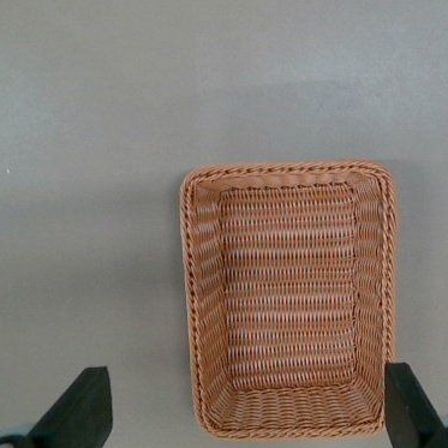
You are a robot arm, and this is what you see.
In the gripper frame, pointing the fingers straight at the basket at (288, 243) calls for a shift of 27 mm to the right and 39 mm down.
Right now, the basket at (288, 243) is 424 mm from the gripper tips.
